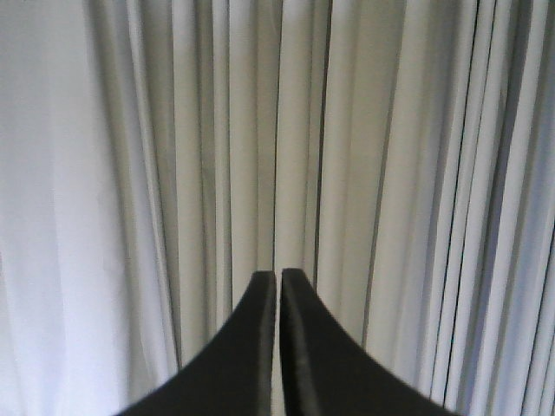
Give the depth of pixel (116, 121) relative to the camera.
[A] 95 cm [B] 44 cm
[A]
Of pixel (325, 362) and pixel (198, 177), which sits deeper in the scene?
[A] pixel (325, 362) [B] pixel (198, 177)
[B]
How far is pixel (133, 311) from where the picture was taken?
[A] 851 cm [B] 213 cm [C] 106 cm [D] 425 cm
[C]
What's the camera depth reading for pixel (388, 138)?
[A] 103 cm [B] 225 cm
[A]
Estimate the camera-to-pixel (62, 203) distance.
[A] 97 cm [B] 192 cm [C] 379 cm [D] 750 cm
[A]
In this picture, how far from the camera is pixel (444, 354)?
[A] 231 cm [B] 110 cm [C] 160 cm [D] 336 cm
[B]
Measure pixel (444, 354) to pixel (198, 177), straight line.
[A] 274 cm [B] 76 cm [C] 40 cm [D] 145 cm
[B]
